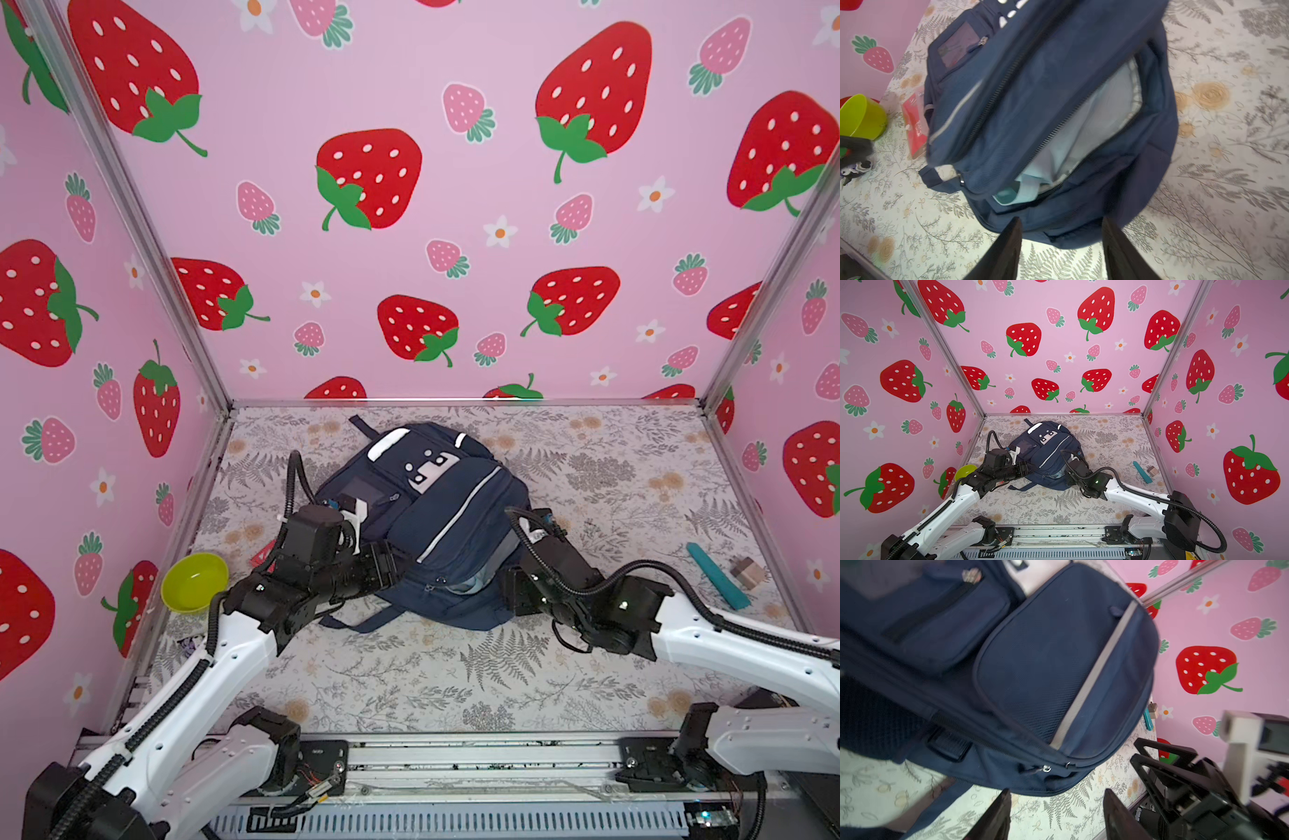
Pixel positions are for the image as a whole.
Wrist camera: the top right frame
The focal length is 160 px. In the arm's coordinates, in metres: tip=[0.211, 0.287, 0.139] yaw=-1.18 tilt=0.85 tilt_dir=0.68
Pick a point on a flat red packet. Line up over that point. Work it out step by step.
Flat red packet: pixel (915, 126)
Spot straight below the gripper: (1080, 214)
Offset right in the image: about -0.367 m
Offset up in the image: about 0.150 m
Image right, in the arm's axes = (cos(yaw), sin(yaw)) = (cos(-1.18), sin(-1.18)) = (0.381, -0.925)
Image up, in the arm's axes = (-sin(yaw), cos(yaw)) = (0.925, 0.381)
Move = offset right * image right + offset up * image up = -0.367 * (0.381, -0.925) + 0.150 * (0.925, 0.381) = (-0.001, 0.397) m
New position = tip + move = (0.211, 0.287) + (-0.001, 0.397) = (0.210, 0.684) m
Distance to move = sqrt((-0.001)^2 + 0.397^2) = 0.397 m
Lined up before moving (within 0.02 m)? 0.397 >= 0.02, so no
